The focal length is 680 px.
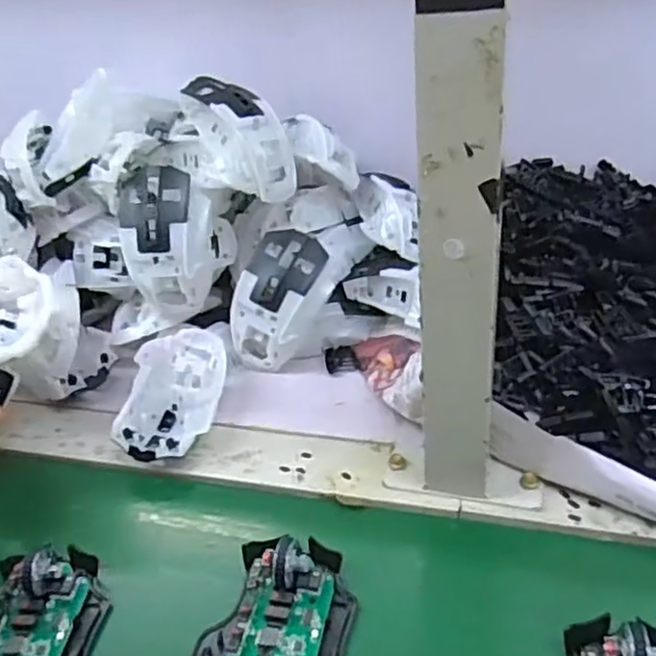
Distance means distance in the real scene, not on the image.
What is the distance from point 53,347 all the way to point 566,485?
1.210ft

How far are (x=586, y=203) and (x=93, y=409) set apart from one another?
16.54 inches

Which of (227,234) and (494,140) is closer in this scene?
(494,140)

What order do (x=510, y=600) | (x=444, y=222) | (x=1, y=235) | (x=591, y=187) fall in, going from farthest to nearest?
(x=591, y=187) → (x=1, y=235) → (x=510, y=600) → (x=444, y=222)

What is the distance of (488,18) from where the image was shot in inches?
10.42

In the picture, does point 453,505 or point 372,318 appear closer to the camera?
point 453,505

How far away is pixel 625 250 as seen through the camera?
1.684 ft

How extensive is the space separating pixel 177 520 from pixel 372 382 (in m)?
0.176

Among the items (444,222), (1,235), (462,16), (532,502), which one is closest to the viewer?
(462,16)

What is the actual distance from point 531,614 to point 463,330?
0.157 metres

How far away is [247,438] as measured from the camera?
1.583 ft

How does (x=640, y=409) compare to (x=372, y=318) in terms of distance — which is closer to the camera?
(x=640, y=409)

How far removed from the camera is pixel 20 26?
4.879 ft

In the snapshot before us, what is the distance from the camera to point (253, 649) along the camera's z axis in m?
0.341

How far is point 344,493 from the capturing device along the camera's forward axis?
1.418 feet

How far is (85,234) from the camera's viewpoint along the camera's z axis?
1.788 feet

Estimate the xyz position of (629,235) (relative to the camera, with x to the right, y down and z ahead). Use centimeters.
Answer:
(23.0, -7.1, 51.7)

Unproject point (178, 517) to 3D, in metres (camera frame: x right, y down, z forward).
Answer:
(-0.094, 0.120, 0.427)

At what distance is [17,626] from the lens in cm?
35.7

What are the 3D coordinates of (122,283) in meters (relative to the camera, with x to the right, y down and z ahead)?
(-0.166, -0.036, 0.549)

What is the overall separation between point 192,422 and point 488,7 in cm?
32.8

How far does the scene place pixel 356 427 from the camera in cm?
48.3
